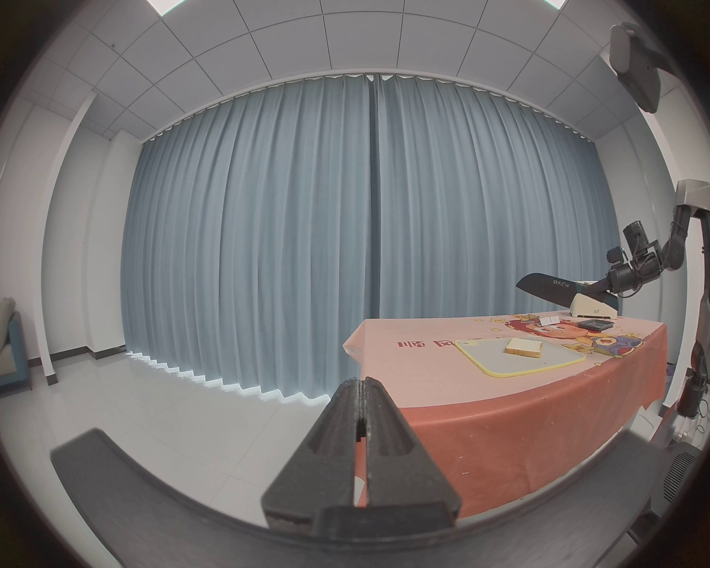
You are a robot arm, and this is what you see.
Estimate the distance from the camera to the spot at (467,124). Measure in meters.
1.23 meters
Is the spot at (313,234) nearer than 2.8 meters to the camera or not? Return a boolean.
true
What is the depth value of the spot at (220,246)? Measure in meters.
1.32 meters
